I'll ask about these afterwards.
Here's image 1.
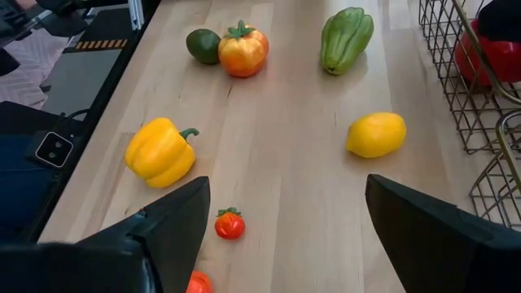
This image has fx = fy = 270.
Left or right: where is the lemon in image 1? Right.
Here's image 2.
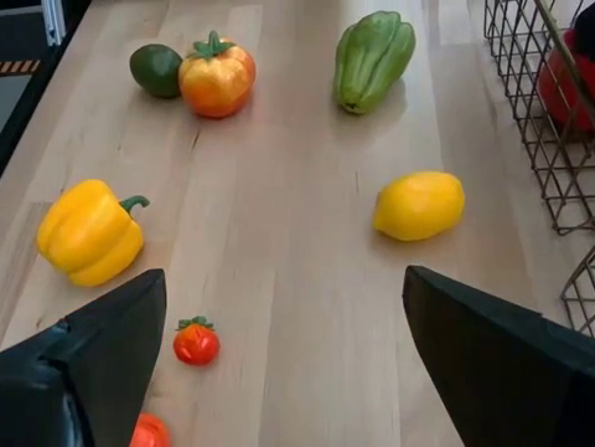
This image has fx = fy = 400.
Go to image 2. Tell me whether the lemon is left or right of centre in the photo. Right.
